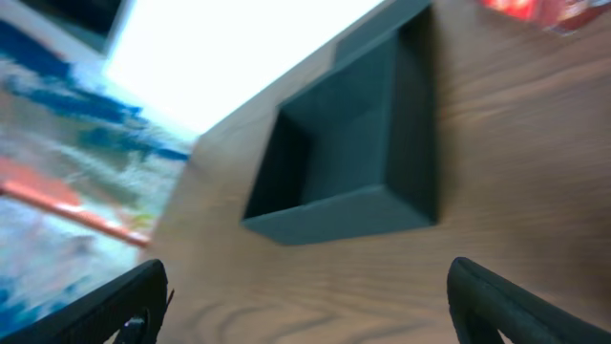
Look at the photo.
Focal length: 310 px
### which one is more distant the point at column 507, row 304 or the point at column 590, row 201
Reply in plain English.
Farther: the point at column 590, row 201

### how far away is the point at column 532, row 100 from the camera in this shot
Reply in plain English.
Somewhere near 249 millimeters.

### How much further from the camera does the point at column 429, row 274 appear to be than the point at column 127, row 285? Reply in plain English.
Roughly 167 millimeters.

